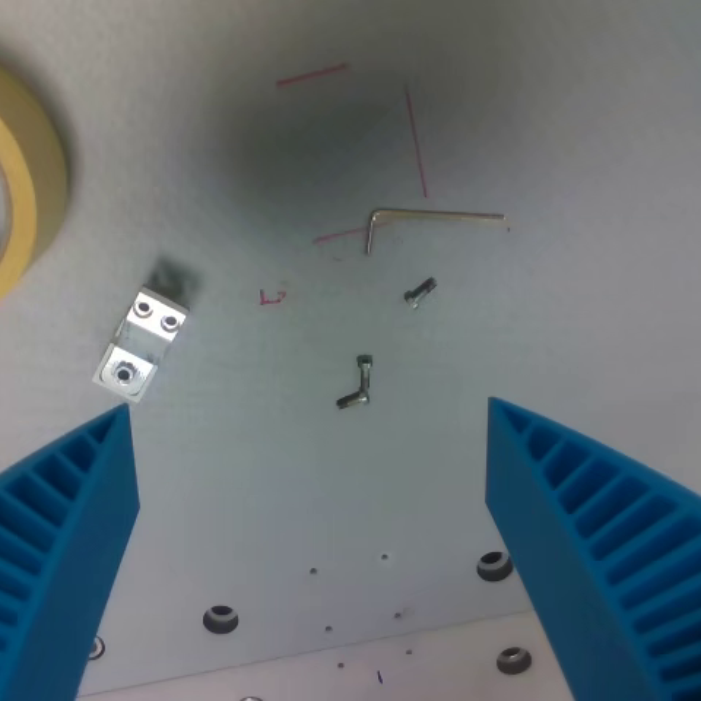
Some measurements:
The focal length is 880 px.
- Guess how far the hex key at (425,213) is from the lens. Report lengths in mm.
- 369 millimeters
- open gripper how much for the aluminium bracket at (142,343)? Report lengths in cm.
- 2.1 centimeters
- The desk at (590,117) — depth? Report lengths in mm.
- 355 millimeters
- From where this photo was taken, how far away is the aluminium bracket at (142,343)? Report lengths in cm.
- 36.1 centimeters
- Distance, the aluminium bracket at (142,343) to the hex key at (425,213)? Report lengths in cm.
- 12.9 centimeters
